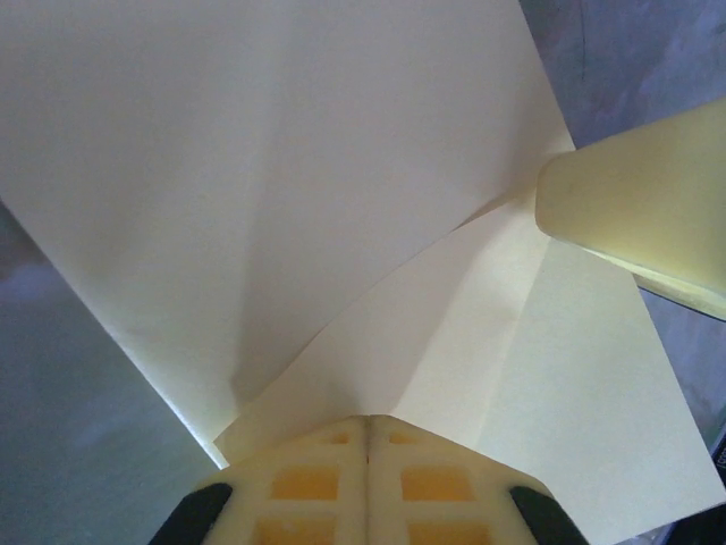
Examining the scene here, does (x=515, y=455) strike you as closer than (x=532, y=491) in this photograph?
No

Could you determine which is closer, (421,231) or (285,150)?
(285,150)

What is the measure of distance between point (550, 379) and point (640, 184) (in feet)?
0.205

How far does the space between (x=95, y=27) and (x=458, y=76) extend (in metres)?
0.067

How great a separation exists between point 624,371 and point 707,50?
142mm

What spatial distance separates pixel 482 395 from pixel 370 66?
8.0 cm

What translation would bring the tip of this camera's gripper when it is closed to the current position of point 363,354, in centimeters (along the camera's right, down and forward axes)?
(-0.1, -1.3, -0.5)

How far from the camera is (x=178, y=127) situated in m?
0.063

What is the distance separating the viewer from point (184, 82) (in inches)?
2.46

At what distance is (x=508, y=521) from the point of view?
0.056 m

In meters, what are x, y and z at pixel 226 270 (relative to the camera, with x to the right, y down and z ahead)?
(-0.022, 0.000, 0.071)

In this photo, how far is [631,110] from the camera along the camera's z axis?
14.7 cm

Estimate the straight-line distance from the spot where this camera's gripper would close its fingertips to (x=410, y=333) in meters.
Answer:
0.019

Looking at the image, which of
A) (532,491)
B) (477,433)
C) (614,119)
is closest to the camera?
(532,491)

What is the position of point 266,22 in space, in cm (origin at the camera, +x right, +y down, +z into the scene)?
(-1.5, -3.8, 6.8)

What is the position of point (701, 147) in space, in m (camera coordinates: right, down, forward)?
(0.052, -0.019, 0.068)

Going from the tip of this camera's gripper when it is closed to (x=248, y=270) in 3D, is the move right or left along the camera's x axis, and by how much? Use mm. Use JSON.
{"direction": "left", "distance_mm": 20}

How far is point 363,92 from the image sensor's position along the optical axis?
81 millimetres

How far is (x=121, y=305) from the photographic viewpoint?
63 mm

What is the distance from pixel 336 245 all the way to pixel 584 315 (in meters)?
0.075

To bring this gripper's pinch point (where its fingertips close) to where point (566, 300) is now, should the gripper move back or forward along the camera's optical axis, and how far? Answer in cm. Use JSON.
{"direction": "forward", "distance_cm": 2.0}

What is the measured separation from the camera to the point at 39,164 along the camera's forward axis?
5.4cm

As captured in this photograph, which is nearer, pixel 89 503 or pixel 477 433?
pixel 89 503

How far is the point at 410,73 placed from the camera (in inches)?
3.41

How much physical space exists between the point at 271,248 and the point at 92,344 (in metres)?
0.030

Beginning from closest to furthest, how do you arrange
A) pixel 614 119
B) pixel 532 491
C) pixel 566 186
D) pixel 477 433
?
pixel 532 491
pixel 566 186
pixel 477 433
pixel 614 119

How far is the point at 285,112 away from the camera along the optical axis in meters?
0.072
